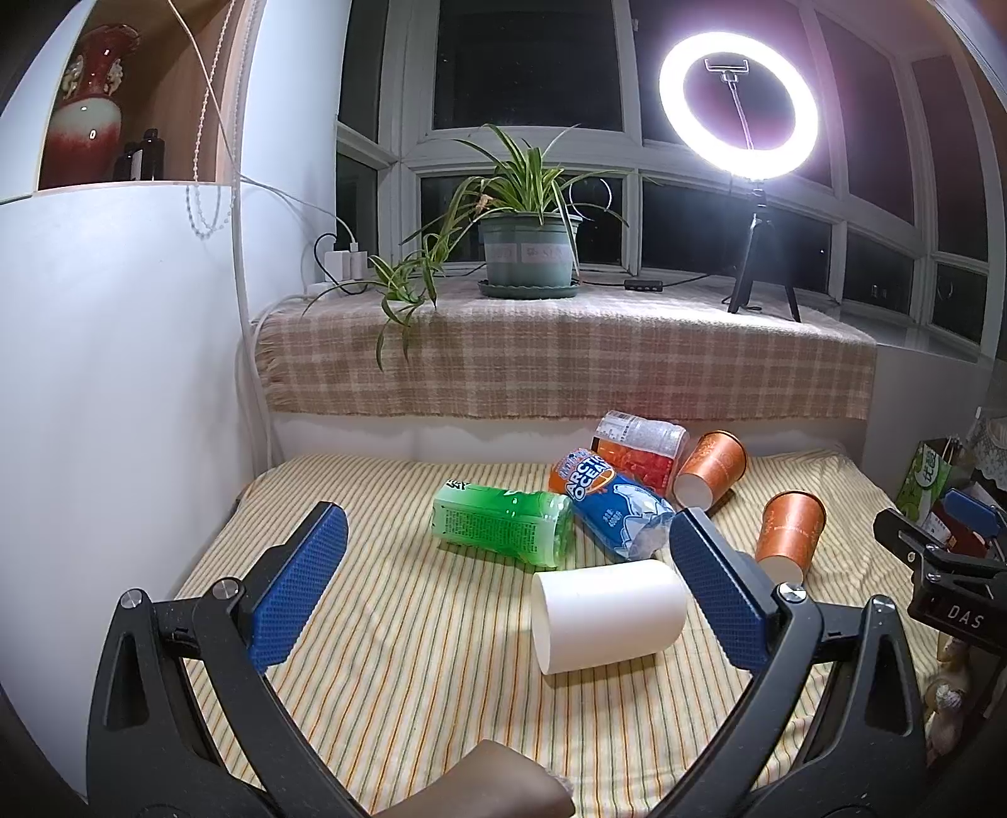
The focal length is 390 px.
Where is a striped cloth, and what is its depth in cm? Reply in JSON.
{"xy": [410, 661], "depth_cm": 23.0}
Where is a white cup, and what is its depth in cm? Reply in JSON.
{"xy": [608, 617], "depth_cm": 20.4}
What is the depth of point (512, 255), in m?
0.50
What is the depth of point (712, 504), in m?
0.36
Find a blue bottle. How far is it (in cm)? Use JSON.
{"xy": [620, 513], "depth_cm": 31.3}
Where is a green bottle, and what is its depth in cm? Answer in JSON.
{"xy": [501, 523], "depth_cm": 31.5}
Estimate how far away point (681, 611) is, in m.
0.21
